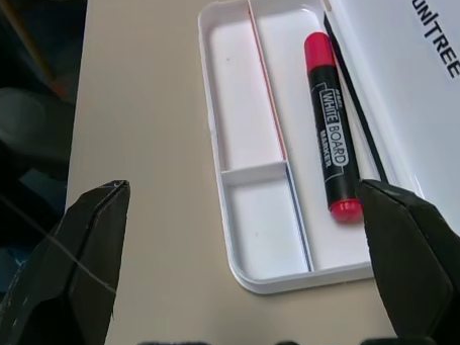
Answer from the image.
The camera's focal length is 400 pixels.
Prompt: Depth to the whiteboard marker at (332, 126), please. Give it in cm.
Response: 21.4 cm

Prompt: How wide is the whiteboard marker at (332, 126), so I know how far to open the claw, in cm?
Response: 1.6 cm

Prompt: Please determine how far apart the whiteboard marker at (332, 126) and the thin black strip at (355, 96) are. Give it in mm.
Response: 34 mm

